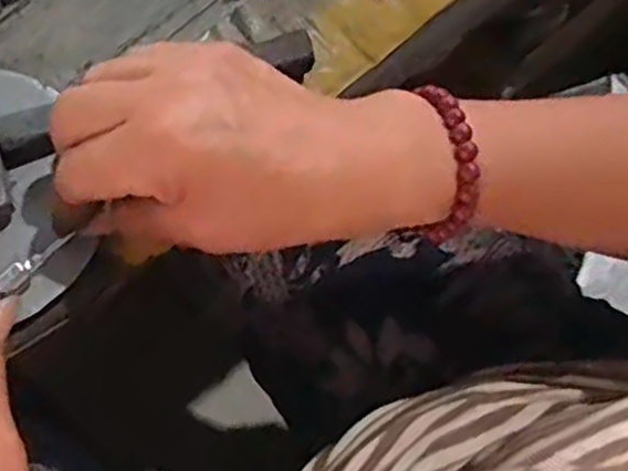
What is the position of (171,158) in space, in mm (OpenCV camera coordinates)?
(-52, -28, 270)

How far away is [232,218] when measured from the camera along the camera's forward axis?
0.288m

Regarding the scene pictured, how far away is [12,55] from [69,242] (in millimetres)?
105

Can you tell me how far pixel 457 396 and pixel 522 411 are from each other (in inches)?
1.41

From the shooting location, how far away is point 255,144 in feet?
0.911

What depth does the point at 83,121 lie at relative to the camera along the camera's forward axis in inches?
11.16

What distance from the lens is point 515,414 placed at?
1.386 feet

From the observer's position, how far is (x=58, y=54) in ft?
1.191

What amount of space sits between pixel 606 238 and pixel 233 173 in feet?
0.601

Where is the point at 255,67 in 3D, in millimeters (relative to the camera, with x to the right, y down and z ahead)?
(-24, -68, 304)

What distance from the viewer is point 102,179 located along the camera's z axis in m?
0.276

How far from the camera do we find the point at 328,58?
38.9 centimetres

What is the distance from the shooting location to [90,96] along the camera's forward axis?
28.7 cm

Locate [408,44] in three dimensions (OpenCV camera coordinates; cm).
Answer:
(4.7, -10.0, 40.4)

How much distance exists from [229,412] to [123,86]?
711 millimetres

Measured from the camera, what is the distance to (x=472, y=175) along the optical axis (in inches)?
11.79

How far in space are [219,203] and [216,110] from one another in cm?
3.5
